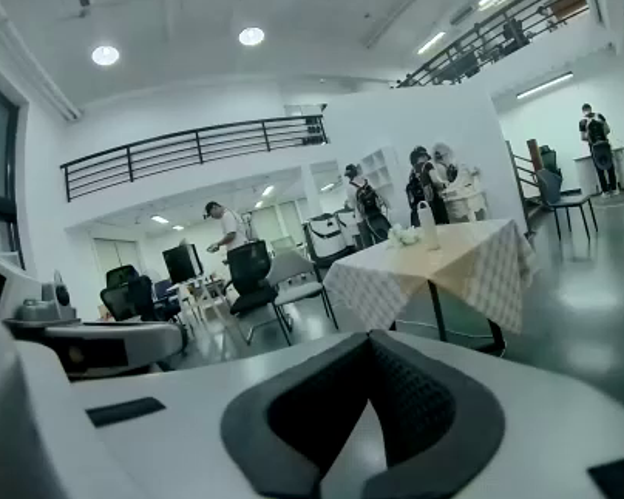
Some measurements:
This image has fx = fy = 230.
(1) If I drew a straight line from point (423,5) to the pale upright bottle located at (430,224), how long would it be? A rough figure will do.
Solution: about 7.1m
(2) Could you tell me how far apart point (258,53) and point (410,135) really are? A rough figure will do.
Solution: about 4.3m
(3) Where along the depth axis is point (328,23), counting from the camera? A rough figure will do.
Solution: about 4.2m
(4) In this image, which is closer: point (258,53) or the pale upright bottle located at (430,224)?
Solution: the pale upright bottle located at (430,224)
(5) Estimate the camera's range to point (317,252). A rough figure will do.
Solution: about 4.8m
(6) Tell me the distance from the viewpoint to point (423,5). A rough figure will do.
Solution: about 3.6m
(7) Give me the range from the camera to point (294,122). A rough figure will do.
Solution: about 5.4m
